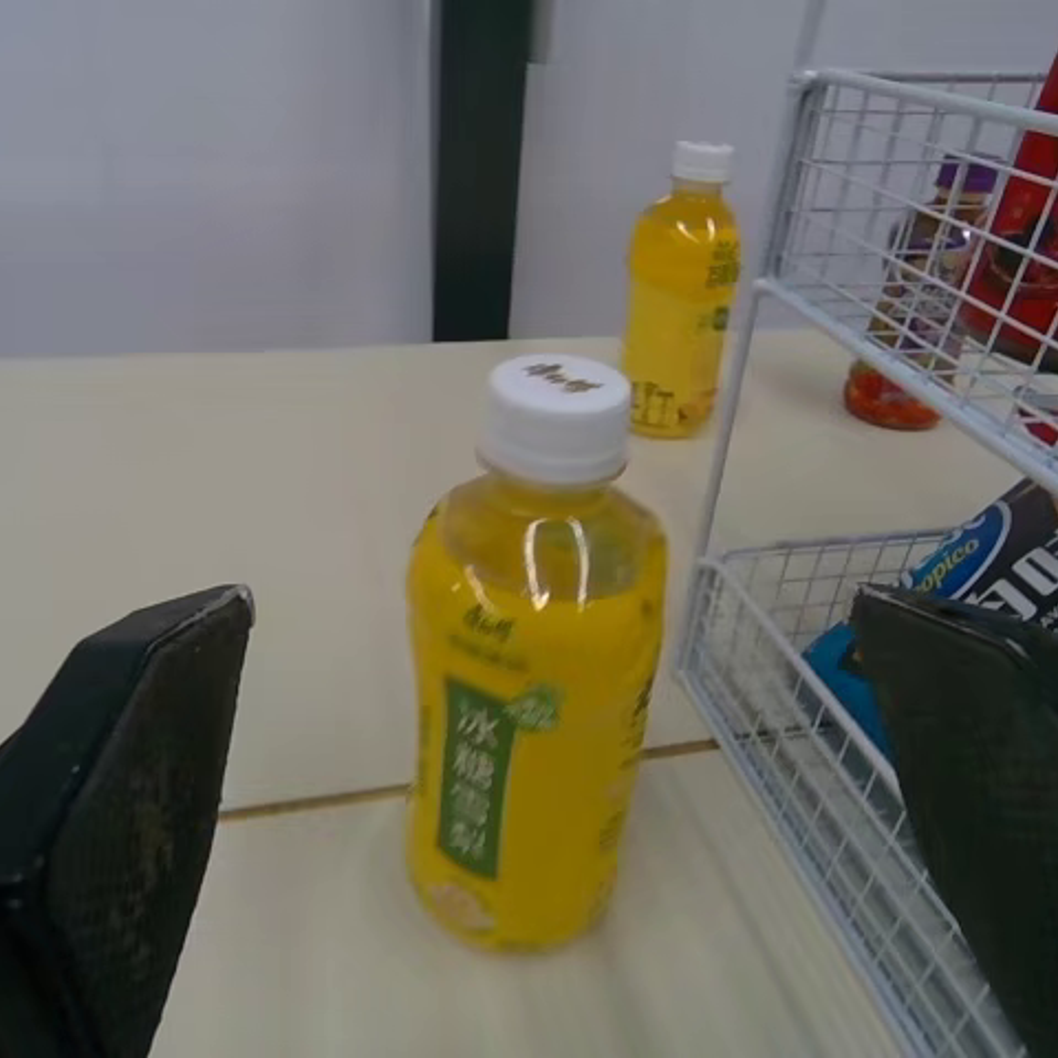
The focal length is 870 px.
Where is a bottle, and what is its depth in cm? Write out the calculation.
Position in the image: (532, 660)
Edge pixels: (413, 652), (660, 652)
Size in the image = 660 - 413 = 247 px
Physical size: about 5.4 cm
Distance from the camera = focal length * physical size / size in the image = 870 * 5.4 / 247 = 19.0 cm
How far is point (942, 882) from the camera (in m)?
0.085
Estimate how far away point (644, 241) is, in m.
0.455
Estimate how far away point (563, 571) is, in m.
0.176
